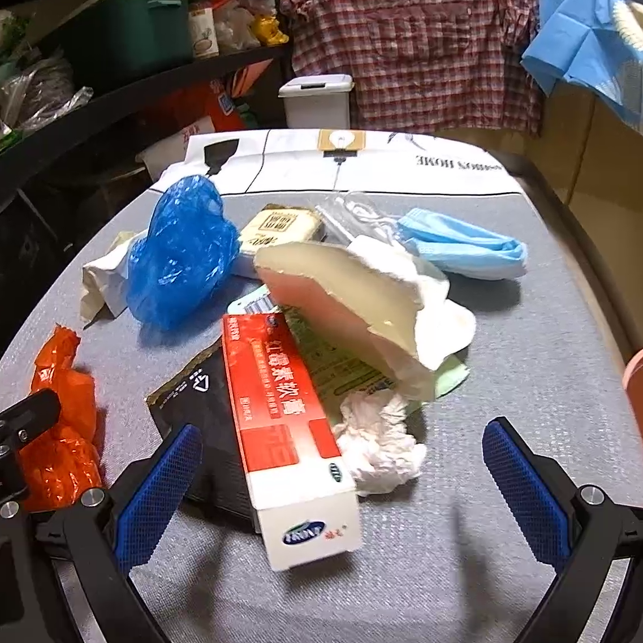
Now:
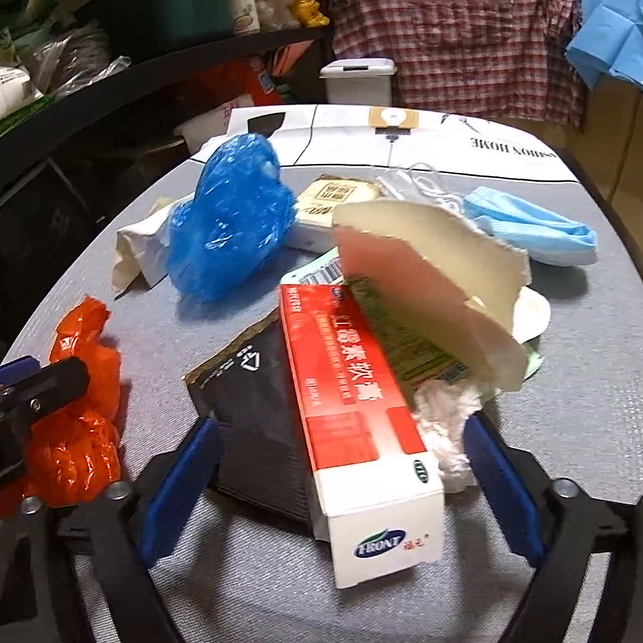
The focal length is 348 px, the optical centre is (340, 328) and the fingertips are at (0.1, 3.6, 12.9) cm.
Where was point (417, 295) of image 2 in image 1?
[332, 323]
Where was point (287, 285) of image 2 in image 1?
[229, 316]
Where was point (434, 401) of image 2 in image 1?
[358, 411]
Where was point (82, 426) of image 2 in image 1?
[65, 447]
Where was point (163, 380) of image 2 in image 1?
[128, 402]
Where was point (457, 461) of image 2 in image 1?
[386, 463]
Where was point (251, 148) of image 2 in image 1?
[196, 189]
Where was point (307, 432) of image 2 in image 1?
[241, 443]
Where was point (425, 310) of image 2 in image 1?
[342, 335]
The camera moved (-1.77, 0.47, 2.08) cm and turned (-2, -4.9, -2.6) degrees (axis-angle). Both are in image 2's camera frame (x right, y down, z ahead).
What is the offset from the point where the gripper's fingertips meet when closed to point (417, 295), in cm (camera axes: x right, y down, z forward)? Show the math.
Same point in image 1: (332, 323)
Lens distortion: small
Without the rotation = (332, 323) rotated by (2, 4.9, 2.6) degrees = (362, 311)
Parallax in x = 362 - 417 = -55 px
Pixels from centre = 362 - 340 = 22 px
Depth = (focal length * move right - pixels from centre * move ahead) / parallax = (348 * (-1.77) - 22 * 2.08) / (-55) = (-615.96 - 45.76) / (-55) = -661.72 / (-55) = 12.0 cm
Right of the camera = (x - centre x) * depth / focal length = (417 - 340) * 12.0 / 348 = 2.7 cm
Down from the camera = (y - centre y) * depth / focal length = (295 - 328) * 12.0 / 348 = -1.1 cm
From the fingertips = (right, down, depth) - fingertips = (2.7, -1.1, 12.0) - (0.1, 3.6, 12.9) = (2.6, -4.7, -0.9) cm
Would closing now pinch that exact spot? no
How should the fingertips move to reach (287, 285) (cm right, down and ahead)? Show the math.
Same point in image 1: (229, 316)
Lens distortion: too large to triangulate
Depth by eye ~ 15.1 cm
Right of the camera = (x - centre x) * depth / focal length = (287 - 340) * 15.1 / 348 = -2.3 cm
Down from the camera = (y - centre y) * depth / focal length = (285 - 328) * 15.1 / 348 = -1.9 cm
From the fingertips = (right, down, depth) - fingertips = (-2.3, -1.9, 15.1) - (0.1, 3.6, 12.9) = (-2.4, -5.5, 2.2) cm
Would closing now pinch that exact spot? no
